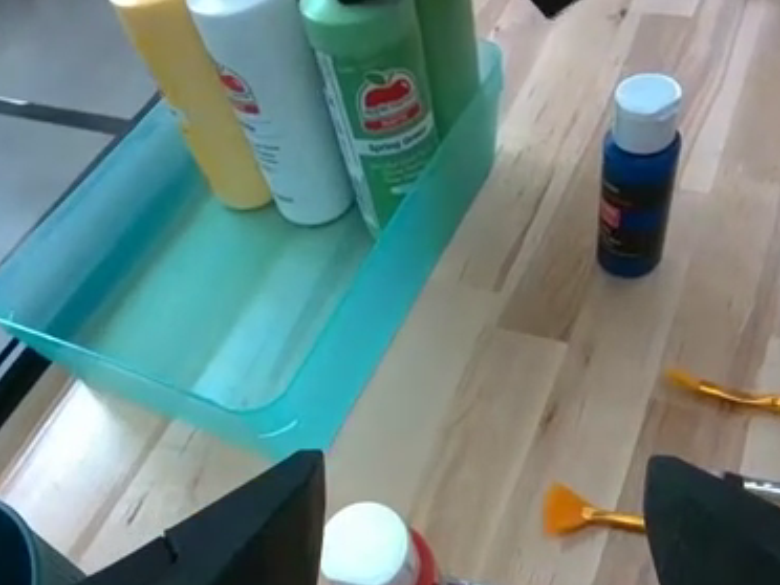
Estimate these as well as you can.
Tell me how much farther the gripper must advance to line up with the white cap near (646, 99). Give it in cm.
20.3 cm.

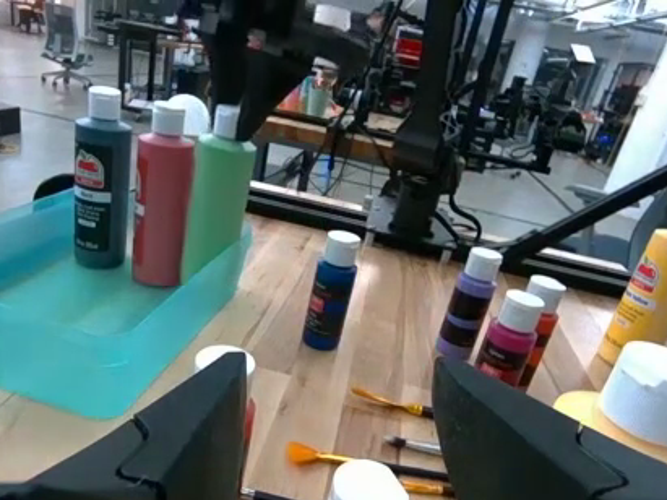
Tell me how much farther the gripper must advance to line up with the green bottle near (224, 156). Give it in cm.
36.1 cm.

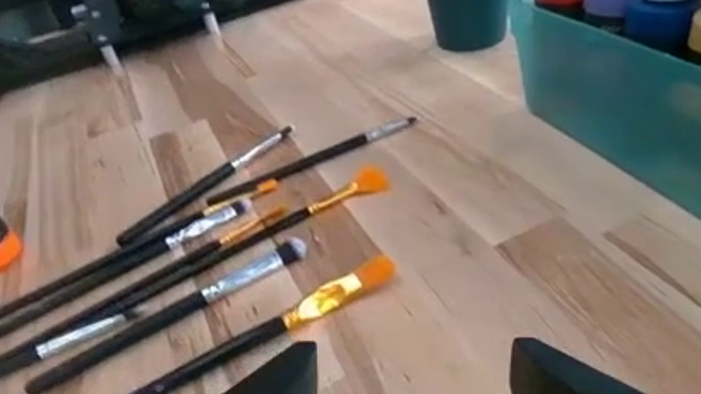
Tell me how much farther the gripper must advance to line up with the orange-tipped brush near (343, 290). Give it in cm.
12.9 cm.

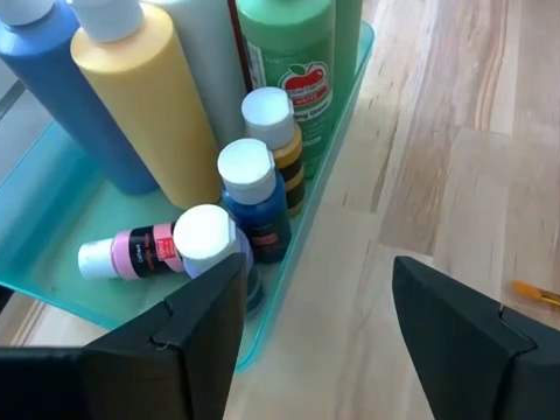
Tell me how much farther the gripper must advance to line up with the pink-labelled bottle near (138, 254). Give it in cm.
11.4 cm.

